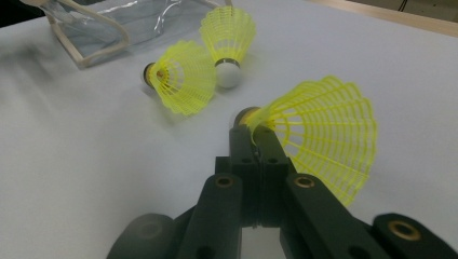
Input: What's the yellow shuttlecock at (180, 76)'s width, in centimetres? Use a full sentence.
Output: The yellow shuttlecock at (180, 76) measures 6.3 cm across.
